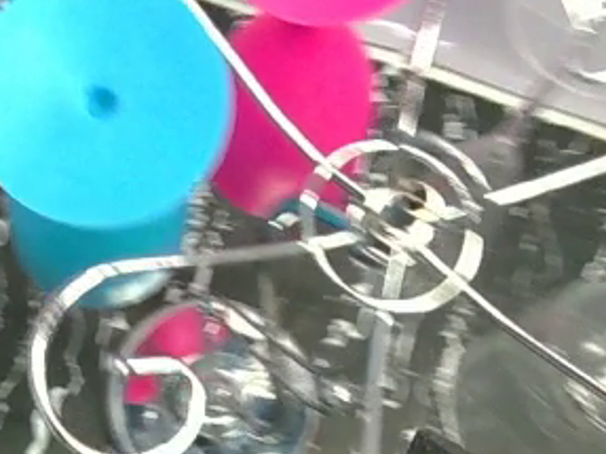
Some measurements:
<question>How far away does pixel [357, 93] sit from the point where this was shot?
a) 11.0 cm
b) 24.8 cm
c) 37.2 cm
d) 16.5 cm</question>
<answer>c)</answer>
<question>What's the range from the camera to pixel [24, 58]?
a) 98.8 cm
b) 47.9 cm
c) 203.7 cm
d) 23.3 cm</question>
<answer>d)</answer>
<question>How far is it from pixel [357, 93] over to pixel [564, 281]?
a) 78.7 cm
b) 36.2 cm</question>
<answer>b)</answer>
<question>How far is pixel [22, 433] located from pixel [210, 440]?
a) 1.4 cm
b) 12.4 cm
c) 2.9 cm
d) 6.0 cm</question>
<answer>b)</answer>
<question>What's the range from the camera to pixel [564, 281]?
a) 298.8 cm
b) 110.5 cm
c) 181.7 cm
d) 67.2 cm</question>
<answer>d)</answer>
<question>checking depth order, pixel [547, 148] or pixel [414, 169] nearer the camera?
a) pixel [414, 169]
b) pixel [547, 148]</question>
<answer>a)</answer>
